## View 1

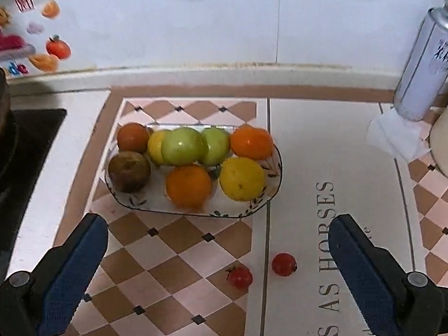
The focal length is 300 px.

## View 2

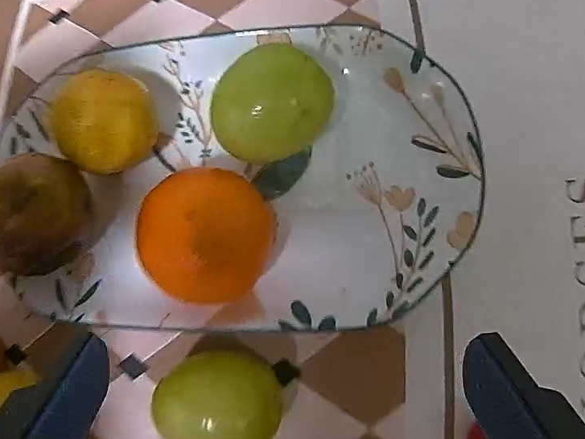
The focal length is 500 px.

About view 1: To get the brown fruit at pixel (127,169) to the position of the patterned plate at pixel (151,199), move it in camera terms 0.029 metres right, 0.049 metres down and 0.026 metres forward.
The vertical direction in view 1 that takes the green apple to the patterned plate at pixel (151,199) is down.
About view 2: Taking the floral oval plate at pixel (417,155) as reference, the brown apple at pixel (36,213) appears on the left side in the photo.
